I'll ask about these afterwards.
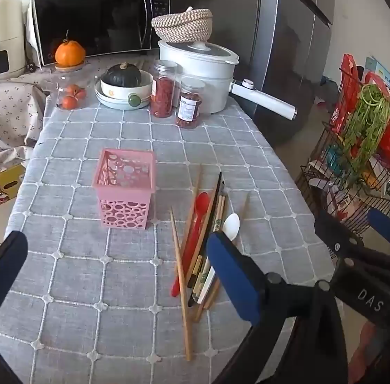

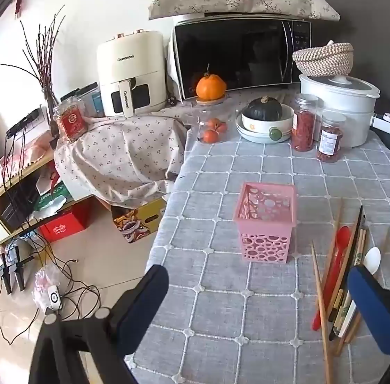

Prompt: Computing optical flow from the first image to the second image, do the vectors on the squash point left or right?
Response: right

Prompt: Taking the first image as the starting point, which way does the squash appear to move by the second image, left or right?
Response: right

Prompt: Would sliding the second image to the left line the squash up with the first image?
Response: yes

